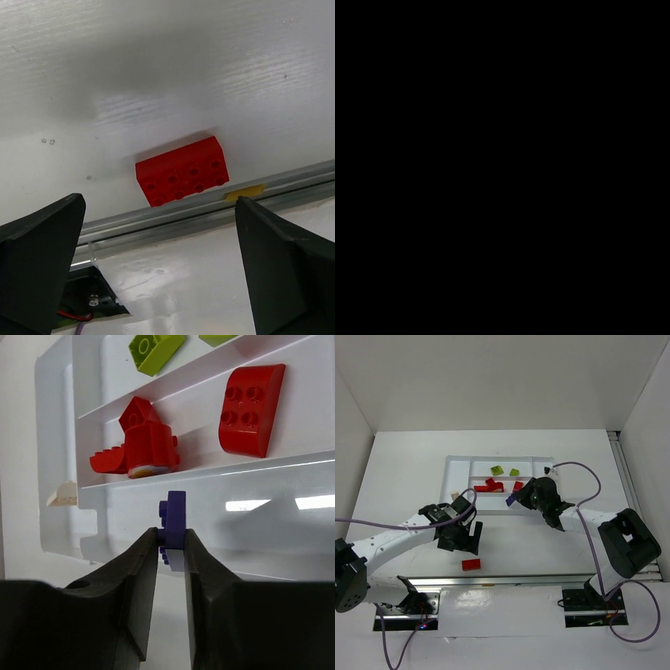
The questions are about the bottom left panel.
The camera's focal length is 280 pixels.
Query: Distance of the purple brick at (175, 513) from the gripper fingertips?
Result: 1.5 centimetres
